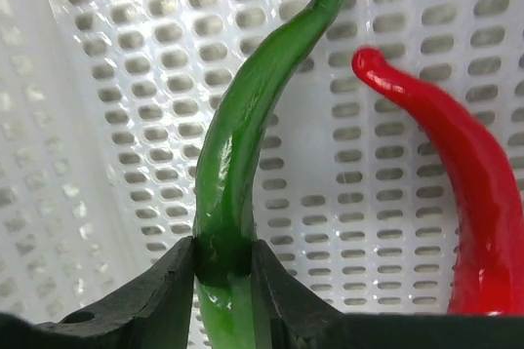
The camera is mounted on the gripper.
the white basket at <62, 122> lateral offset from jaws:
left: 66 millimeters
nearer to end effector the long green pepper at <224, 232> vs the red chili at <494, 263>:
the long green pepper
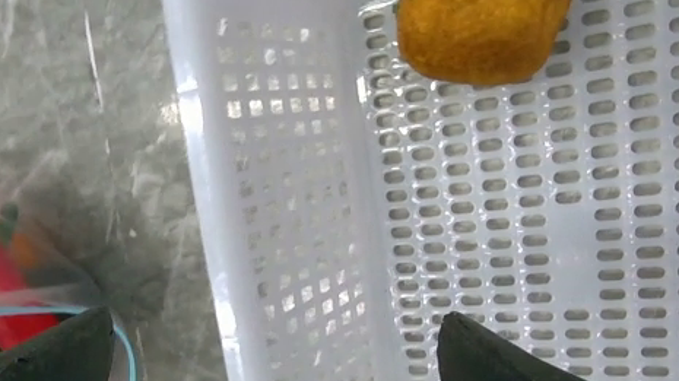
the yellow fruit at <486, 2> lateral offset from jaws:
right: 78 millimeters
